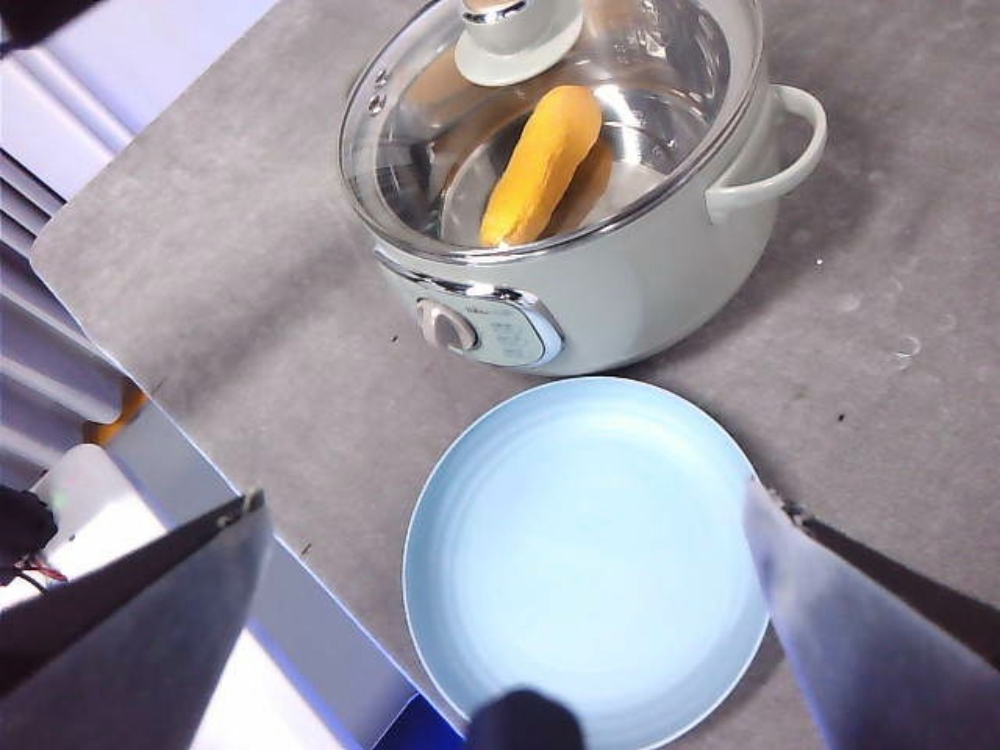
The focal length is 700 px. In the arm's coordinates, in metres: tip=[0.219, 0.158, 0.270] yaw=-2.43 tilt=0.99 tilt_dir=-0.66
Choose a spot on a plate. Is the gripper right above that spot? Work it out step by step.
Plate: pixel (586, 553)
Spot straight below the gripper: (659, 712)
Offset right in the picture ≈ -0.032 m
Offset up in the picture ≈ 0.081 m
Picture right, in the arm's axes = (cos(yaw), sin(yaw)) = (cos(-2.43), sin(-2.43)) = (-0.757, -0.653)
Picture up, in the arm's axes = (-sin(yaw), cos(yaw)) = (0.653, -0.757)
Move = offset right × picture right + offset up × picture up = -0.032 × (-0.757, -0.653) + 0.081 × (0.653, -0.757) = (0.077, -0.040) m
Goal = tip + move = (0.219, 0.158) + (0.077, -0.040) = (0.296, 0.118) m
Length of the move = √(0.077² + (-0.040)²) = 0.087 m
Lined up (within 0.02 m)? 0.087 ≥ 0.02, so no
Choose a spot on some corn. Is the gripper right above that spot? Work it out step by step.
Corn: pixel (542, 164)
Spot straight below the gripper: (659, 712)
Offset right in the picture ≈ -0.028 m
Offset up in the picture ≈ 0.286 m
Picture right, in the arm's axes = (cos(yaw), sin(yaw)) = (cos(-2.43), sin(-2.43)) = (-0.757, -0.653)
Picture up, in the arm's axes = (-sin(yaw), cos(yaw)) = (0.653, -0.757)
Move = offset right × picture right + offset up × picture up = -0.028 × (-0.757, -0.653) + 0.286 × (0.653, -0.757) = (0.208, -0.198) m
Goal = tip + move = (0.219, 0.158) + (0.208, -0.198) = (0.427, -0.040) m
Length of the move = √(0.208² + (-0.198)²) = 0.287 m
Lined up (within 0.02 m)? 0.287 ≥ 0.02, so no
